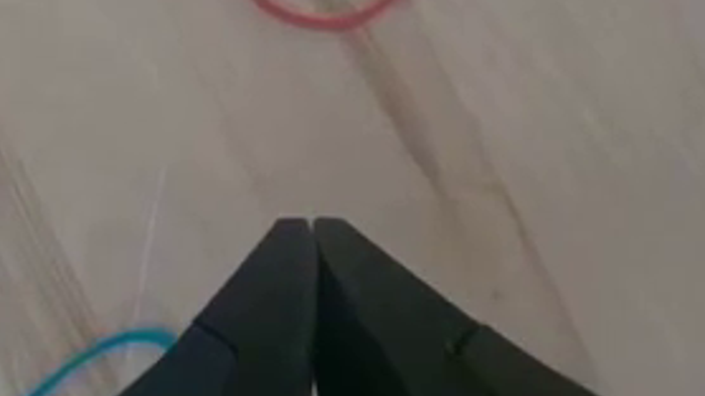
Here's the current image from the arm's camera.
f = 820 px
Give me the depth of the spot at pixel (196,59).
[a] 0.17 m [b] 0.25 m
[a] 0.17 m
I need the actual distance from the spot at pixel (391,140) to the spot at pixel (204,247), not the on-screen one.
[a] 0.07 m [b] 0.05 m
[b] 0.05 m
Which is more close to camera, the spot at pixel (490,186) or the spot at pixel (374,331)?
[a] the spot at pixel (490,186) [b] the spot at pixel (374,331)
[b] the spot at pixel (374,331)
